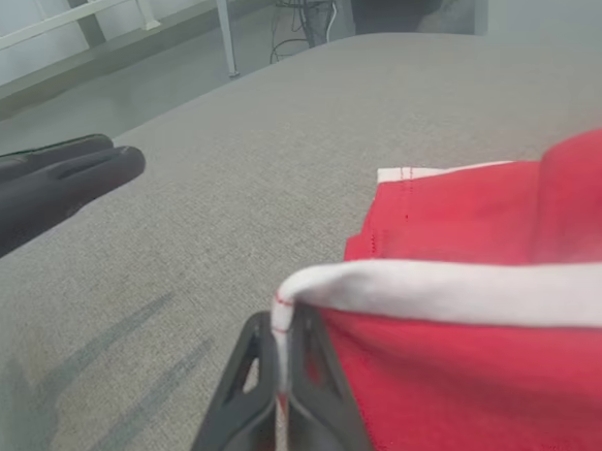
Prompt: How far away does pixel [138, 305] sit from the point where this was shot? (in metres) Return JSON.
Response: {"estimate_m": 0.262}

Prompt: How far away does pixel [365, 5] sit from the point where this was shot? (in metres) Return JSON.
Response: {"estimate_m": 1.177}

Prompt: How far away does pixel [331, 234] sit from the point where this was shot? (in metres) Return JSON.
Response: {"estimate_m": 0.264}

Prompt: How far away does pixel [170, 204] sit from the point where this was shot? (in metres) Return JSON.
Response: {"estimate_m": 0.332}

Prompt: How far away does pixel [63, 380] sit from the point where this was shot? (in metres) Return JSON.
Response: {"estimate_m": 0.243}

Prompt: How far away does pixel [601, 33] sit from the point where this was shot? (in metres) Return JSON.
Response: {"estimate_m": 0.639}

